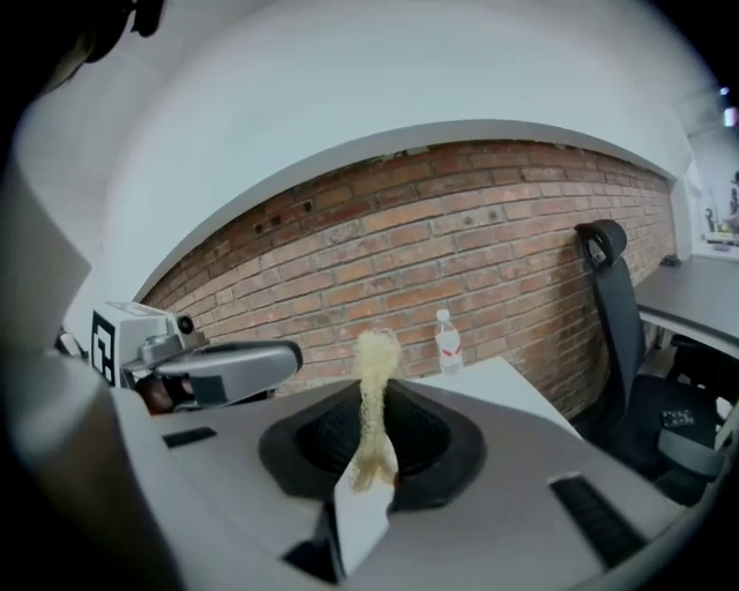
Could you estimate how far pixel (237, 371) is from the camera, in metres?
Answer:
0.085 m.
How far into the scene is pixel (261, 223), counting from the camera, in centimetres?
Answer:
50.4 cm.
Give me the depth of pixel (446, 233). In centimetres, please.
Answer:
46.1 cm.
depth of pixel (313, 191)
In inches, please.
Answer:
18.6 in.
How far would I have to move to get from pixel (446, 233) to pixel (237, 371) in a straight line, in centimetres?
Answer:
51.9 cm.
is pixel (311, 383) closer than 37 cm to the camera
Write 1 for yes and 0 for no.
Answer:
0
